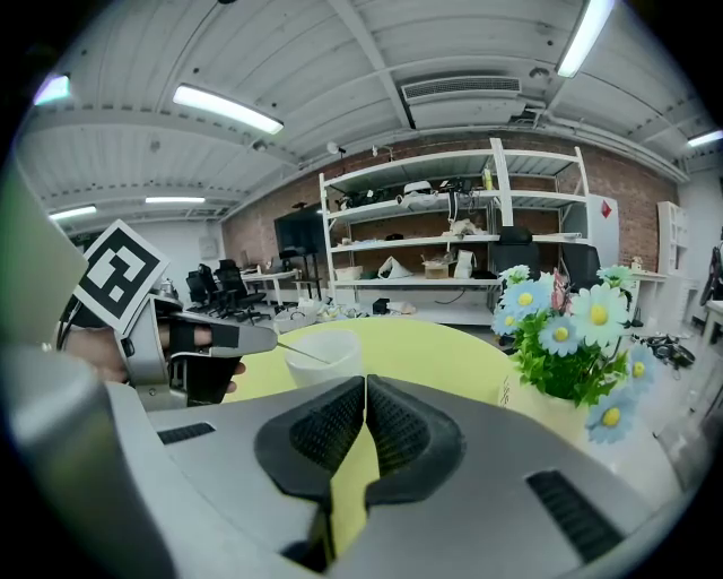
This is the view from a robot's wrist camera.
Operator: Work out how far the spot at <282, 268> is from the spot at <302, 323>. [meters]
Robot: 2.109m
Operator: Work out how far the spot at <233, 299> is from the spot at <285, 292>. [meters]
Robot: 1.347m
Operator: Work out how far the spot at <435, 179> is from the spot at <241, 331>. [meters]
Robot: 2.748m
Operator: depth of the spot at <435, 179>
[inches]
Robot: 81.4in
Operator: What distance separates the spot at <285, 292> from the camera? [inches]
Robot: 148.4in
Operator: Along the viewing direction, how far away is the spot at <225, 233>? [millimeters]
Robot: 4604mm
